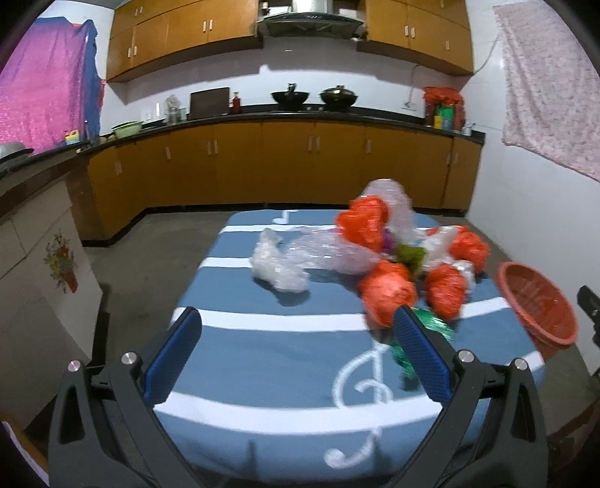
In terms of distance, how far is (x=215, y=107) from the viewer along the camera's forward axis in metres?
1.763

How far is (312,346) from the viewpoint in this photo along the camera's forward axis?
0.251 metres

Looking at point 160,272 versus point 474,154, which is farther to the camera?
point 474,154

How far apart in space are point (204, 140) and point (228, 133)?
19.8 cm

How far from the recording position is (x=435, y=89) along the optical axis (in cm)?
155.7

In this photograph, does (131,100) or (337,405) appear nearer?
(337,405)

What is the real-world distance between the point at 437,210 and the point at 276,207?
1.478 meters

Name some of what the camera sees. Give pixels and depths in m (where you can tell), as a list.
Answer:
- worktop [263, 349]: 0.248 m
- green foil wrapper [431, 327]

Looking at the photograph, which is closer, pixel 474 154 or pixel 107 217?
pixel 107 217

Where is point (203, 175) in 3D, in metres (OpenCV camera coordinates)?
(-0.752, -0.558, 1.643)

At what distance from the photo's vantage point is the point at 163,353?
0.225ft

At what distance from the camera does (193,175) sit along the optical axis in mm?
1640

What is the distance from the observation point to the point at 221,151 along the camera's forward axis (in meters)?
1.552

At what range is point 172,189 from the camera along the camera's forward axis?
5.565 ft

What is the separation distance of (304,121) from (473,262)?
1470mm

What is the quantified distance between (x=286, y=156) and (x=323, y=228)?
4.057ft

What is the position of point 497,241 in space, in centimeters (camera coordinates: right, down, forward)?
(164.2, -3.6, 138.8)

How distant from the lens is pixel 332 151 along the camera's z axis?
157.0 cm
